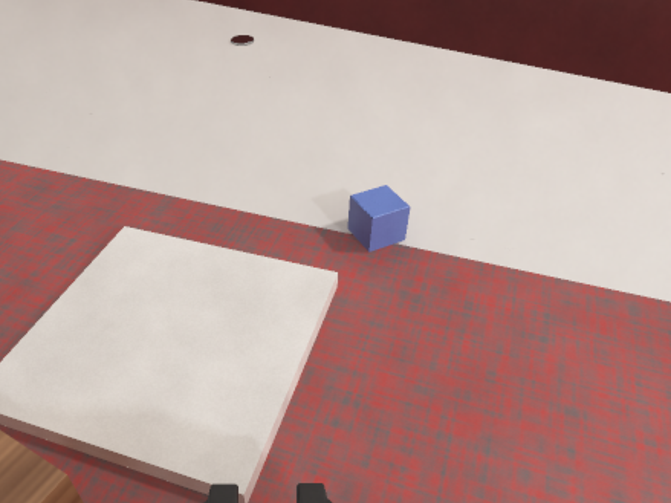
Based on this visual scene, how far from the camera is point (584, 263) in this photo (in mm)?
263

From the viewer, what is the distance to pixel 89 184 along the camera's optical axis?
29.8cm

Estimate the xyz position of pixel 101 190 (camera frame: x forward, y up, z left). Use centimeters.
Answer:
(29.3, 3.3, 12.6)

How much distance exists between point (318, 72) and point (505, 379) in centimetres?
28.5

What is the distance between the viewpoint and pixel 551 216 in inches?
11.43

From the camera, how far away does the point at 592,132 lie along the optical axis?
1.177 ft

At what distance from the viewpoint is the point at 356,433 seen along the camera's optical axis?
0.188 meters

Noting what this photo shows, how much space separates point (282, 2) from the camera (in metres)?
0.690

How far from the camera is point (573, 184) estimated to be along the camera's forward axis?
0.314 m

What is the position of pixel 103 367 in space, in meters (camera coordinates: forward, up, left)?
(0.193, -0.042, 0.084)

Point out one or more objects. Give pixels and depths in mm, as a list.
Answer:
- coin [242, 40]: 460 mm
- tile [165, 360]: 197 mm

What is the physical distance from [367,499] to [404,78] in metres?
0.317

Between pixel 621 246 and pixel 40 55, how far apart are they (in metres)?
0.428

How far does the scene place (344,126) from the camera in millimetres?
357
